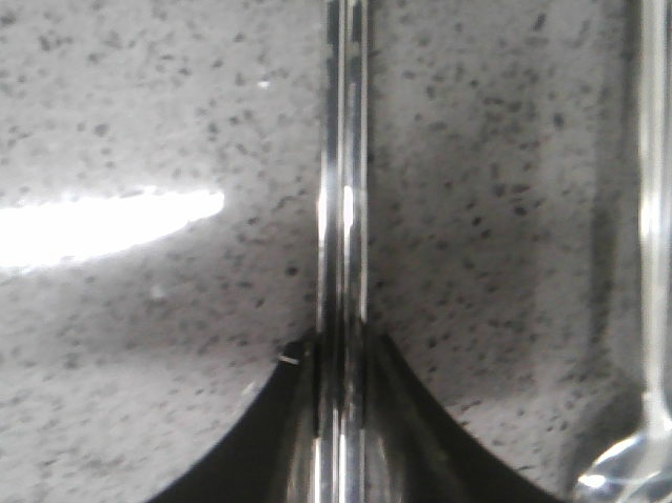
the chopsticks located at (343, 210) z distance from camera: 114 mm
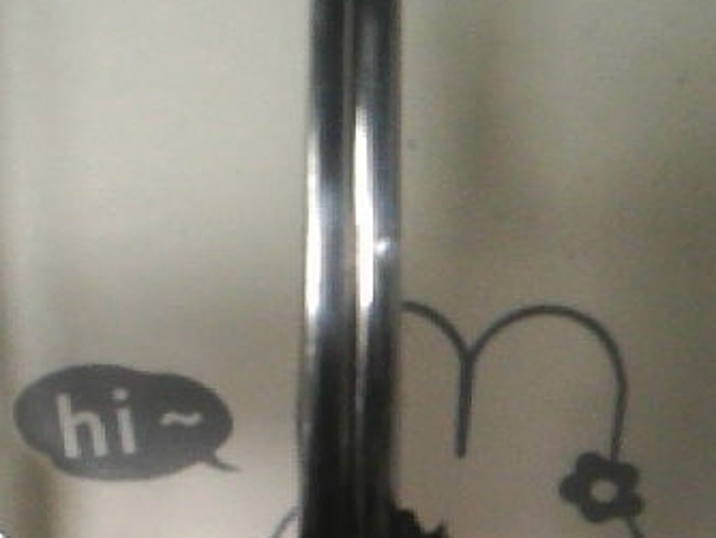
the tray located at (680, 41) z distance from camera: 143 mm
